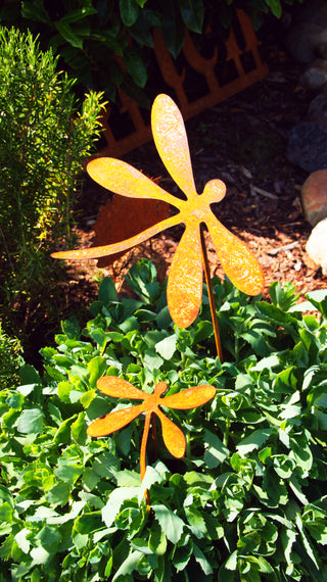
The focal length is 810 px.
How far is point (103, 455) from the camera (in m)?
0.98
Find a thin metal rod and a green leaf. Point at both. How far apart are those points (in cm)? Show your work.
Thin metal rod: pixel (211, 296), depth ≈ 97.4 cm
Green leaf: pixel (169, 523), depth ≈ 89.4 cm
Gap across the image ≈ 25.5 cm
Depth gap = 97.4 - 89.4 = 8.0 cm
Straight-line distance = √(gap across the image² + depth gap²) = √(25.5² + 8.0²) = 26.7 cm
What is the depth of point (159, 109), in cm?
99.9
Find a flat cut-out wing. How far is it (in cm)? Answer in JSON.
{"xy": [186, 279], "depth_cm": 88.8}
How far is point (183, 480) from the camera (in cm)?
96.8
